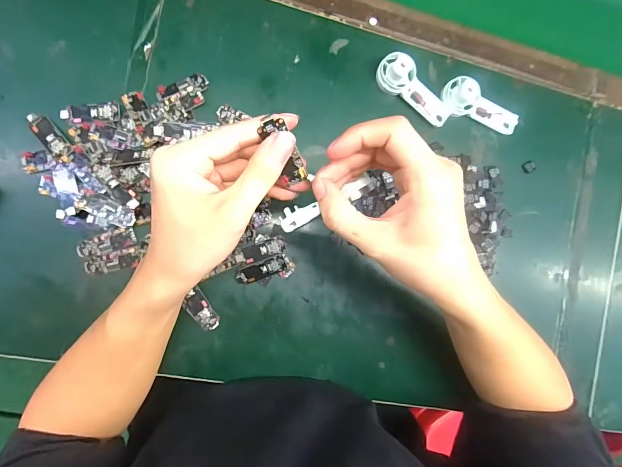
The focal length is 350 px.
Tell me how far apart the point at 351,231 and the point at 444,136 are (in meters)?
0.233

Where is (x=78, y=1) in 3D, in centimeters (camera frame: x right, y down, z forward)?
(-22.4, -22.3, 33.2)

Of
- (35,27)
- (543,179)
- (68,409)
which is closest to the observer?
(68,409)

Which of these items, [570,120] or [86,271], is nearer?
[86,271]

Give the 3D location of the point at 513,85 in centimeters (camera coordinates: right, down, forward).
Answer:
(23.6, -17.2, 40.3)

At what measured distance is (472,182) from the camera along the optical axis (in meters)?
0.392

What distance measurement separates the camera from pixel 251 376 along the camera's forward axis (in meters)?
0.359

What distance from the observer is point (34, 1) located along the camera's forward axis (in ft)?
1.068

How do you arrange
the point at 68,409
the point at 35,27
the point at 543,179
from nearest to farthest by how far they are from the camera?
1. the point at 68,409
2. the point at 35,27
3. the point at 543,179

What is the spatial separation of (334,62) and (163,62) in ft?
0.573

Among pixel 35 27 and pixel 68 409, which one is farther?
pixel 35 27

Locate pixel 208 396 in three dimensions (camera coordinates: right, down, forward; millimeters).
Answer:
(-99, 158, 335)

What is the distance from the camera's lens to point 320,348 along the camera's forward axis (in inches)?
14.42

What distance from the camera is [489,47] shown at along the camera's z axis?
397 mm

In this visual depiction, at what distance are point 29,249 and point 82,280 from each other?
0.055 m

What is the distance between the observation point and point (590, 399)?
42.6 centimetres

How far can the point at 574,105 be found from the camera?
416 millimetres

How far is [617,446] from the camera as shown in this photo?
96.2 cm

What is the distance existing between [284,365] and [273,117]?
0.835 ft

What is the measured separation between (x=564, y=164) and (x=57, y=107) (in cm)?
55.2

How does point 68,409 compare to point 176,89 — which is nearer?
point 68,409

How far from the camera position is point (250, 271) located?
35.2cm
